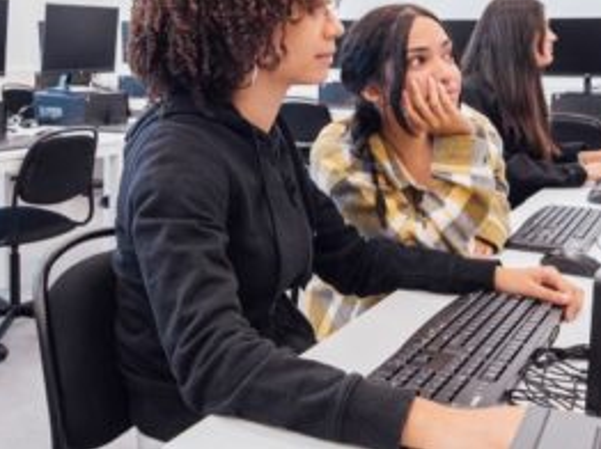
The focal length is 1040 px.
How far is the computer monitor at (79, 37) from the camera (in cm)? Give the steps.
Endpoints: (39, 37), (118, 37)
Actual span ~ 29.1 cm
Span in the image = 118 - 39 = 79 px
Distance = focal length * actual span / span in the image = 1040 * 29.1 / 79 = 383.1 cm
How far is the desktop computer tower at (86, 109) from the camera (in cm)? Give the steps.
Endpoints: (32, 106), (128, 108)
Actual span ~ 35.3 cm
Span in the image = sqrt((128 - 32)**2 + (108 - 106)**2) = 96 px
Distance = focal length * actual span / span in the image = 1040 * 35.3 / 96 = 382.4 cm
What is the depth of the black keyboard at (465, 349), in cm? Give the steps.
Endpoints: (369, 375), (561, 310)
Actual span ~ 22.2 cm
Span in the image = sqrt((561 - 369)**2 + (375 - 310)**2) = 203 px
Distance = focal length * actual span / span in the image = 1040 * 22.2 / 203 = 113.7 cm
